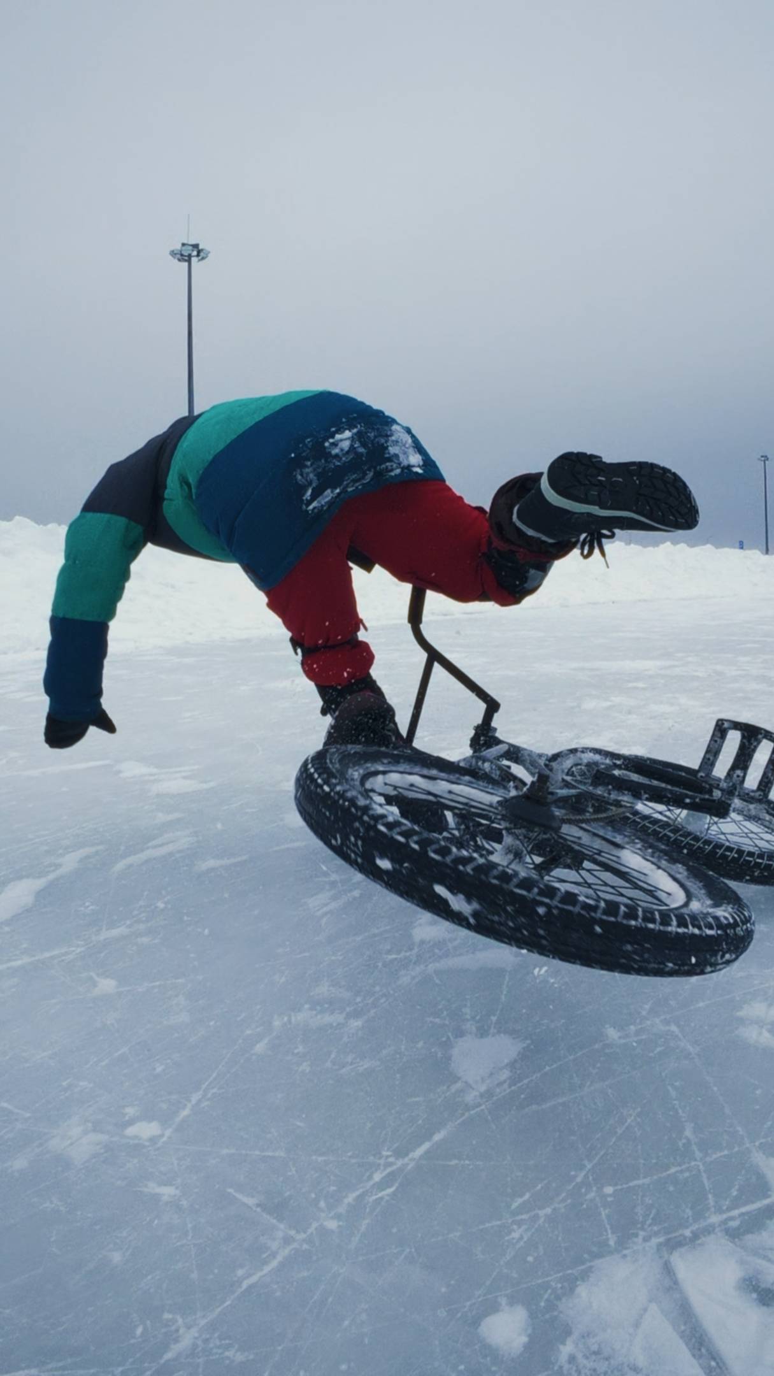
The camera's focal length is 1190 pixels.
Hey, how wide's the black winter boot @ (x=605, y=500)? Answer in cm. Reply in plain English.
About 12 centimeters, judging by the image.
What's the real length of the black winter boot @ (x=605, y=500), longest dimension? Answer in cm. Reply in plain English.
It's 29 centimeters long.
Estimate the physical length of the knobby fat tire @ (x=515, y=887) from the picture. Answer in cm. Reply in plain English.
It measures roughly 61 centimeters.
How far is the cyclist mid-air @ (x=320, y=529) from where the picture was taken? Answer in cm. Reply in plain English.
The camera is 221 centimeters from the cyclist mid-air @ (x=320, y=529).
